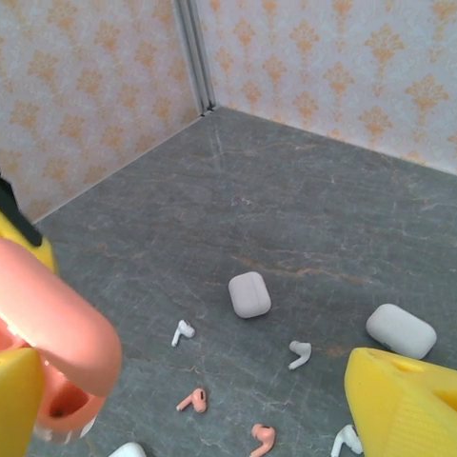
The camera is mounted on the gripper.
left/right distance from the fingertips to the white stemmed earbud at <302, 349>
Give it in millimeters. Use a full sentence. Seen from the wrist camera, the white stemmed earbud at <302, 349> is offset from the fingertips by 114 millimeters right.
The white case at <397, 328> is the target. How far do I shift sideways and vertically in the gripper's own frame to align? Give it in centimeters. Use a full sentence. The in-plane displacement from the gripper axis to the white case at <397, 328> amounts to 20.6 centimeters right and 18.5 centimeters down.
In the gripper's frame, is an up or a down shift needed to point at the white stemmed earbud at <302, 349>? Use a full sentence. To aim directly at the white stemmed earbud at <302, 349>, the end effector must shift, in its own frame, down.
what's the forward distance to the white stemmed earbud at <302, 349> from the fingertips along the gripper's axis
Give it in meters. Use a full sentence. For the fingertips to be even with the white stemmed earbud at <302, 349>, the arm must advance 0.225 meters.
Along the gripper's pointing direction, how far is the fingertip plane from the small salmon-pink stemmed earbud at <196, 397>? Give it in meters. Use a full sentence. The axial distance from the jaws to the small salmon-pink stemmed earbud at <196, 397> is 0.194 meters.
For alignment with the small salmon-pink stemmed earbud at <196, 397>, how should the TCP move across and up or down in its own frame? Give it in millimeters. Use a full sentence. To center the small salmon-pink stemmed earbud at <196, 397> on the tool axis, the gripper moves 3 millimeters right and 250 millimeters down.
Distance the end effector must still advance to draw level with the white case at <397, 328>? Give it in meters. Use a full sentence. Along the tool axis, the white case at <397, 328> sits beyond the tool tip by 0.222 meters.
